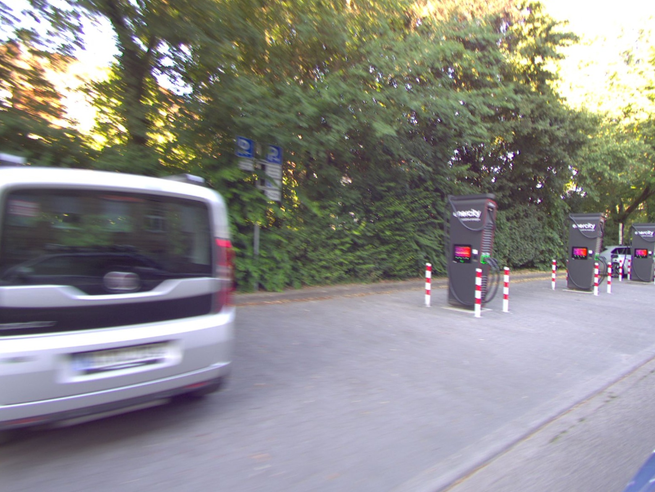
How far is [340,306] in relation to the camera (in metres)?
8.34

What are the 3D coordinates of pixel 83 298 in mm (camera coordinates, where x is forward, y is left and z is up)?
(2664, 1544, -318)

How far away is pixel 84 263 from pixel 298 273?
25.1 feet

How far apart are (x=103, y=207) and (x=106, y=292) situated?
0.56 meters

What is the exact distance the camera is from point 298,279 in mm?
10313

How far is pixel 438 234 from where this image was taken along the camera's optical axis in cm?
1343

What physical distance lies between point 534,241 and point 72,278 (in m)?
18.7

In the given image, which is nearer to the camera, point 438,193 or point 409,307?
point 409,307

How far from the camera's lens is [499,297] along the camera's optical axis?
34.1 ft

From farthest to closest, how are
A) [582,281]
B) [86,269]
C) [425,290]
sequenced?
[582,281]
[425,290]
[86,269]

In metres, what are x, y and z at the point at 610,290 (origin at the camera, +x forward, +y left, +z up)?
(12.55, -8.59, -1.31)

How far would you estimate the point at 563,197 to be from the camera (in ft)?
63.2

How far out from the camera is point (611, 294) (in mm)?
11764

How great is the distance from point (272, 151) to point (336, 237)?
9.07 ft

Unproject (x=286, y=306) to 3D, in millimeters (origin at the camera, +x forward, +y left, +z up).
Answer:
(8054, 780, -1121)

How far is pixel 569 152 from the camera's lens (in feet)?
56.6

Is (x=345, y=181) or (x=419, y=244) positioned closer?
(x=345, y=181)

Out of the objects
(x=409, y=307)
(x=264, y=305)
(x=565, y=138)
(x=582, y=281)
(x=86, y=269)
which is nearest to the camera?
(x=86, y=269)

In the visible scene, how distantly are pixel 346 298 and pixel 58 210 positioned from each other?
7.09 m

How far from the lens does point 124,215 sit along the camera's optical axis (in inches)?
112

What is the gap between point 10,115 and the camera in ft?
23.0

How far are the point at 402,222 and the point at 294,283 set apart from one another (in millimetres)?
4201
